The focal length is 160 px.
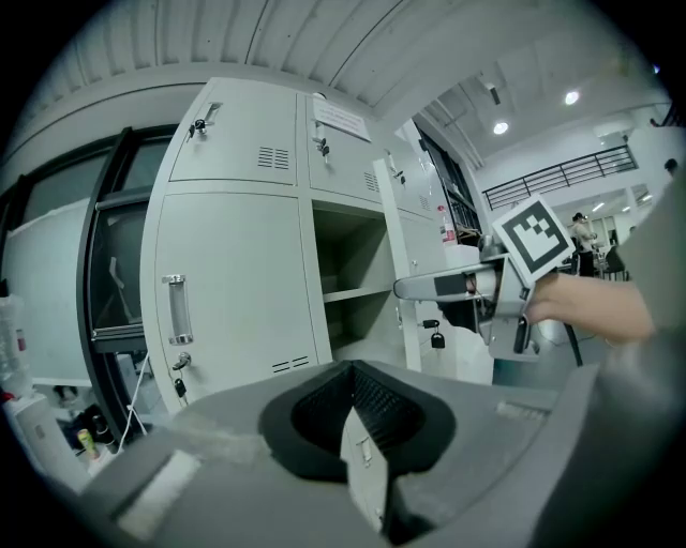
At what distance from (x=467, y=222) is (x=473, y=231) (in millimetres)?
2008

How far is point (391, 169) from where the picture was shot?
0.51 m

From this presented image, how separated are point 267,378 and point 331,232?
51.5cm

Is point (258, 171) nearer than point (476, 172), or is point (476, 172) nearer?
point (258, 171)

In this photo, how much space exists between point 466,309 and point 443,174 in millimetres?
4223

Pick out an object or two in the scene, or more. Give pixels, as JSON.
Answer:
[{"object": "shelf", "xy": [360, 292]}]

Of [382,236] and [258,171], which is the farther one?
[382,236]

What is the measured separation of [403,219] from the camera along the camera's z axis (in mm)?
493

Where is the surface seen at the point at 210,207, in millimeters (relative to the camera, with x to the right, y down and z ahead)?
(-236, -125, 214)

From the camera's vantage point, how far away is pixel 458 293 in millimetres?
142

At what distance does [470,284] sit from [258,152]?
0.43 m

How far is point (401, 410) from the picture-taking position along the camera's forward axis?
2.42 inches

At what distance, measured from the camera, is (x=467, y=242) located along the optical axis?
5.801ft

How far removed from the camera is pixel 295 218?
0.30 meters

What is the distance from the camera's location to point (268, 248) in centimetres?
26.5

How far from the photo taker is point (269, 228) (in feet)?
0.88

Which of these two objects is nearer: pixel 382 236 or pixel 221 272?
pixel 221 272

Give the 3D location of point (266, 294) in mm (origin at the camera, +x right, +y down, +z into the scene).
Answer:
(-138, 25, 254)
